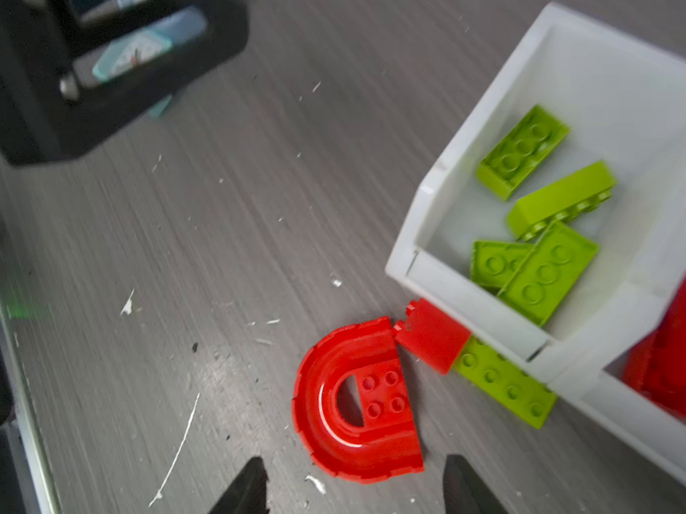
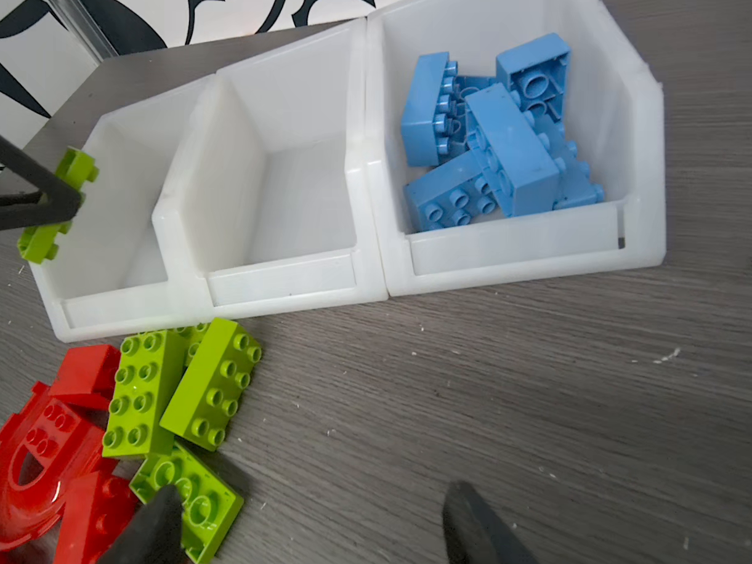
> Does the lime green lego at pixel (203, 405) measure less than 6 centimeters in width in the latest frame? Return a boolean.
True
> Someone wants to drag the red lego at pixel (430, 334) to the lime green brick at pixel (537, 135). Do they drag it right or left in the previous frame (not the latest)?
Right
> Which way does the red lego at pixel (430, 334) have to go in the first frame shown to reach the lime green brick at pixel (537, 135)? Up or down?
Up
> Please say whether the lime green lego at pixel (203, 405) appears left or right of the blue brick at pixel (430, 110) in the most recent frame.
Left
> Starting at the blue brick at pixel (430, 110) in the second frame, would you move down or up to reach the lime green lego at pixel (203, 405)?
Down
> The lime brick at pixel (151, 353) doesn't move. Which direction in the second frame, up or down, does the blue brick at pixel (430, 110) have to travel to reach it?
Down
